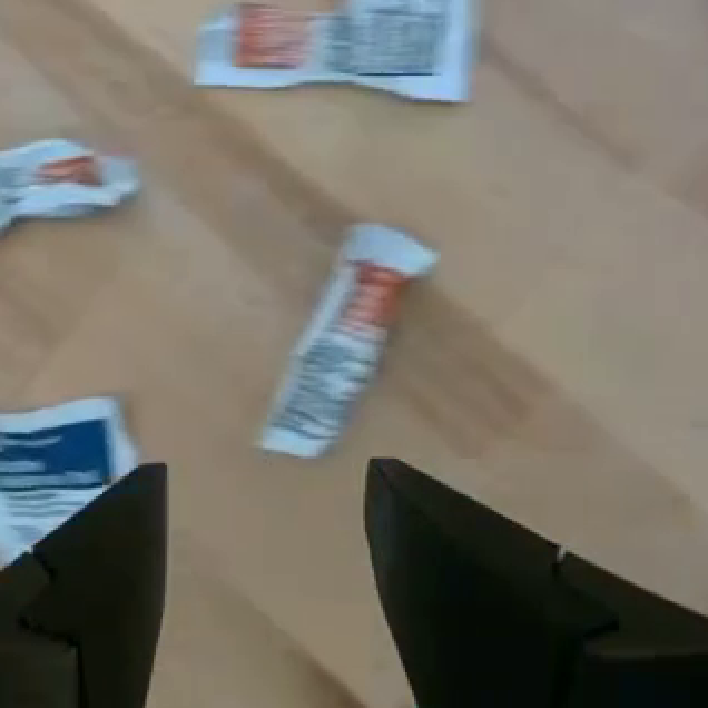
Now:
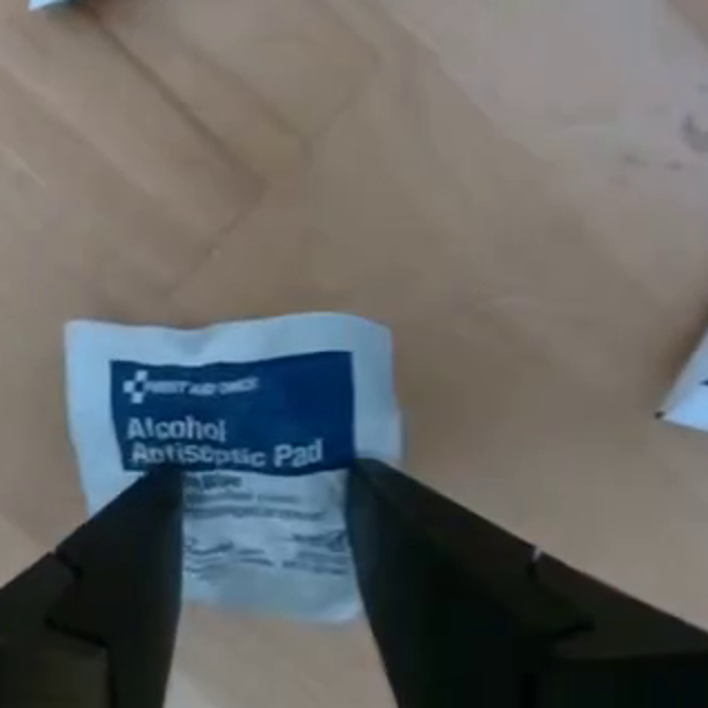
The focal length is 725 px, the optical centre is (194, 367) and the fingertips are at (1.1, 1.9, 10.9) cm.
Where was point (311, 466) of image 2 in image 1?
[92, 484]
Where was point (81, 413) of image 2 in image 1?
out of view
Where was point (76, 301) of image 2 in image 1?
out of view
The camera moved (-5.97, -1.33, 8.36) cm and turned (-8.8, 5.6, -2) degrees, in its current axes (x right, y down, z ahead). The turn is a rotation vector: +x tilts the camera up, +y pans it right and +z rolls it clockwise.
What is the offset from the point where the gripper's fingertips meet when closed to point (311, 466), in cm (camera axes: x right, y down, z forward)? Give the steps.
Same point in image 1: (92, 484)
Lens distortion: small
Without the rotation = (92, 484) rotated by (8.8, -5.6, 2) degrees = (18, 368)
Parallax in x = 18 - 311 = -293 px
Pixels from centre = 18 - 194 = -176 px
Depth = (focal length · move right - pixels from centre · move ahead) / parallax = (725 · (-5.97) - (-176) · 8.36) / (-293) = (-4328.25 - (-1471.36)) / (-293) = -2856.89 / (-293) = 9.8 cm
Right of the camera = (x - centre x) · depth / focal length = (311 - 194) · 9.8 / 725 = 1.6 cm
Down from the camera = (y - centre y) · depth / focal length = (466 - 367) · 9.8 / 725 = 1.3 cm
Offset = (right, down, depth) - fingertips = (1.6, 1.3, 9.8) - (1.1, 1.9, 10.9) = (0.5, -0.6, -1.1) cm
If I closed now, would that point be between the fingertips? yes
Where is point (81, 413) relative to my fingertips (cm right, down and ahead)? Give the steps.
Same point in image 1: out of view, so can't triangulate
Depth ≈ 10.1 cm
Right of the camera = (x - centre x) · depth / focal length = (81 - 194) · 10.1 / 725 = -1.6 cm
Down from the camera = (y - centre y) · depth / focal length = (413 - 367) · 10.1 / 725 = 0.6 cm
Offset = (right, down, depth) - fingertips = (-1.6, 0.6, 10.1) - (1.1, 1.9, 10.9) = (-2.7, -1.3, -0.8) cm
If I closed now, would that point be between the fingertips? maybe
